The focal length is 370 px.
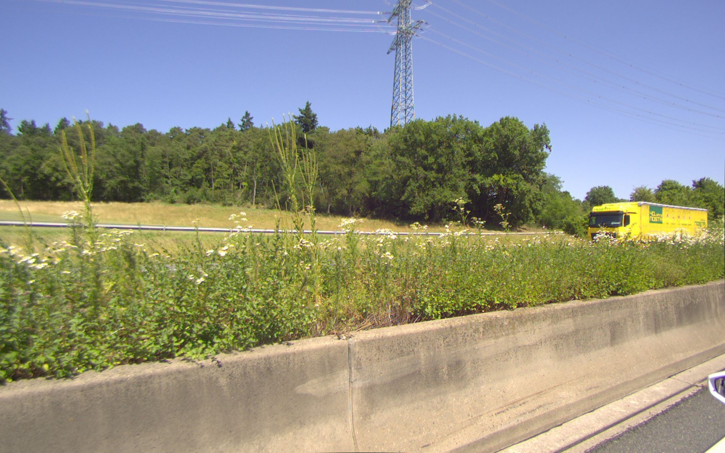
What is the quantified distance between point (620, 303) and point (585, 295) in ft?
1.21

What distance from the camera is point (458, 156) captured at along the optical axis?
5949 centimetres

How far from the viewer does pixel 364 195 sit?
75227 millimetres

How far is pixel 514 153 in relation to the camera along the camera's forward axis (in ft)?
199

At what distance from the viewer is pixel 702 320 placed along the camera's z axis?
16.6 feet

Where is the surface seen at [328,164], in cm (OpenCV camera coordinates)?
(-671, -1153, 6850)

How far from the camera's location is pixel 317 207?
254 feet

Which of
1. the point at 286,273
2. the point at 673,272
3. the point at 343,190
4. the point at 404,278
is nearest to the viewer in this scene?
the point at 286,273

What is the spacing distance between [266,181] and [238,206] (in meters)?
76.7

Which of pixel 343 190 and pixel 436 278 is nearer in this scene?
pixel 436 278

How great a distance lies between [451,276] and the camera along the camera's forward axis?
334 cm

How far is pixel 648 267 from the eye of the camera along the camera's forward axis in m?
4.63

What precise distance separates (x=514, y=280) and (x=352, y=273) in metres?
1.55

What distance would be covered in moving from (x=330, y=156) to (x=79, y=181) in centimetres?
6898

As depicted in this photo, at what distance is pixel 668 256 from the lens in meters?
5.33

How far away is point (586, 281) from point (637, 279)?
52.5 inches

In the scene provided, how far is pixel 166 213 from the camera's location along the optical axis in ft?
228

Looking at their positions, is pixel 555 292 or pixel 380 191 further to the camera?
pixel 380 191

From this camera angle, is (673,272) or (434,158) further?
(434,158)

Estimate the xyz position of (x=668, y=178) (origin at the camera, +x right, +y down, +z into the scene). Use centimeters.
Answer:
(6496, -1040, 7961)

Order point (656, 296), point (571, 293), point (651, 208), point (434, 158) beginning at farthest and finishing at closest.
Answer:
point (434, 158)
point (651, 208)
point (656, 296)
point (571, 293)

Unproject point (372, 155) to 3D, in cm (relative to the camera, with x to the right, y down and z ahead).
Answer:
(145, -1450, 7612)

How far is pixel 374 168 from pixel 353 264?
67560 mm
